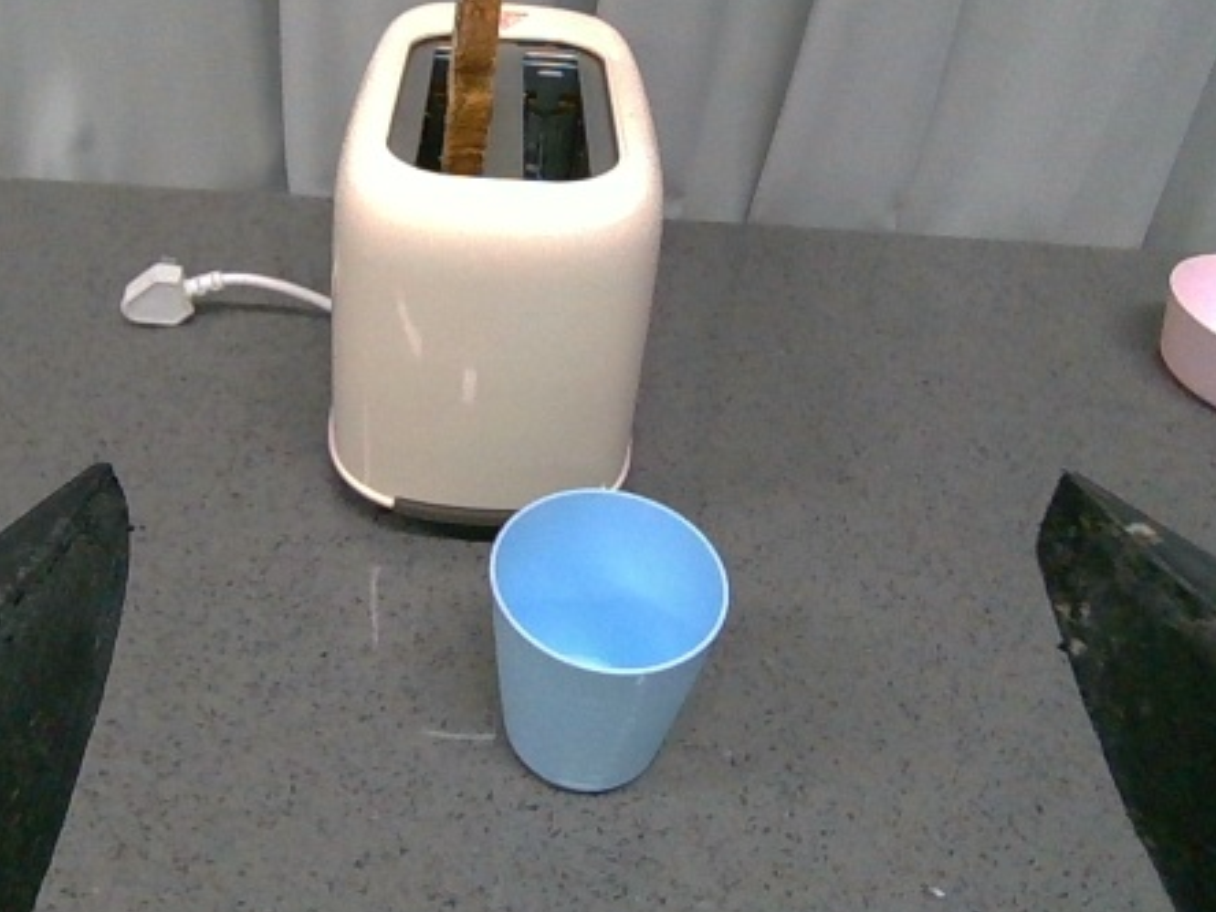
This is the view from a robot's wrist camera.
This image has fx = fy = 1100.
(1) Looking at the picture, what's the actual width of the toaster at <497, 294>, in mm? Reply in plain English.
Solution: The estimated width of the toaster at <497, 294> is 124 mm.
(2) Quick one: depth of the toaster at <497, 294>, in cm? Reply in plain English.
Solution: The toaster at <497, 294> appears at a camera distance of 40.9 cm.
